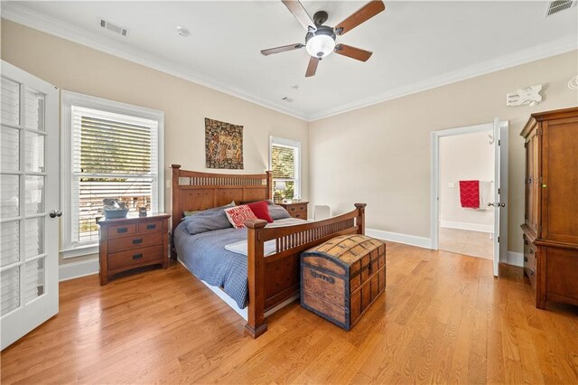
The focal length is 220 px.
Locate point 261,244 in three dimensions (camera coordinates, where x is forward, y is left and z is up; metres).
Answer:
(1.81, 0.22, -0.42)

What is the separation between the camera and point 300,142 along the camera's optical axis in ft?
18.8

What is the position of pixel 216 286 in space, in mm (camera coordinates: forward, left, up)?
(2264, 734, -953)

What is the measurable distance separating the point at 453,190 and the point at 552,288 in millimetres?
4524

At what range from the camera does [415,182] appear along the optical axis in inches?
166

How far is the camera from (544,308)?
6.94 feet

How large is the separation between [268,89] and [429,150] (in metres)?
3.16

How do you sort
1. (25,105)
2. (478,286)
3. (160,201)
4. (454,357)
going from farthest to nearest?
(160,201) > (478,286) > (25,105) > (454,357)

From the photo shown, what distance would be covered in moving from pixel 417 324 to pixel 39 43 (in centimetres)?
483

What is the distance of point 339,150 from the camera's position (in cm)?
536

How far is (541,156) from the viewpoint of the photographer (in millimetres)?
2160

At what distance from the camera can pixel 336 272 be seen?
185 centimetres

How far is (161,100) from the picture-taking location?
3408mm

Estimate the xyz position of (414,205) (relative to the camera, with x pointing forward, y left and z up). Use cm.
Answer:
(423, -238, -25)

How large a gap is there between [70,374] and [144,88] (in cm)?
331

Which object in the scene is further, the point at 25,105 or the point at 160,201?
the point at 160,201

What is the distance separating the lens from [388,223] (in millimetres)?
4605

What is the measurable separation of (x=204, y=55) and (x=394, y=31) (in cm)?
251

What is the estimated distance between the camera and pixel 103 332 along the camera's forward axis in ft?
5.95

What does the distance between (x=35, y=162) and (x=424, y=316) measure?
12.0 feet

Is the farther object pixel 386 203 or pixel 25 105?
pixel 386 203

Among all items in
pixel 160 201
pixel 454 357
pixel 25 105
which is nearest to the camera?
pixel 454 357
